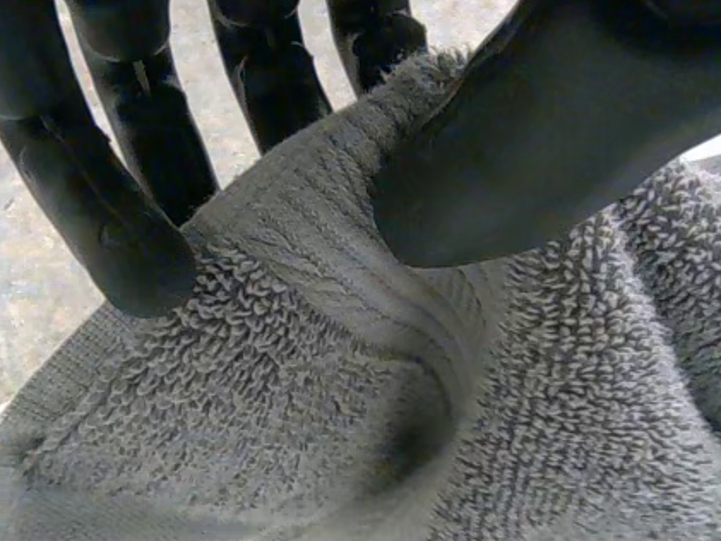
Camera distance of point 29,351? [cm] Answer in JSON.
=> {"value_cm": 59.2}
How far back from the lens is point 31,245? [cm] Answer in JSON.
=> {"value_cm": 58.1}
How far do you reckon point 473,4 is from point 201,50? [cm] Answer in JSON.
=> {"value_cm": 30.4}
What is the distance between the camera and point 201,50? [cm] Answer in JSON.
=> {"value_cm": 62.3}
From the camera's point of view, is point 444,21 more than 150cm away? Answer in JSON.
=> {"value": false}
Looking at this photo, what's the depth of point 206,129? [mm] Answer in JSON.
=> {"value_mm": 636}
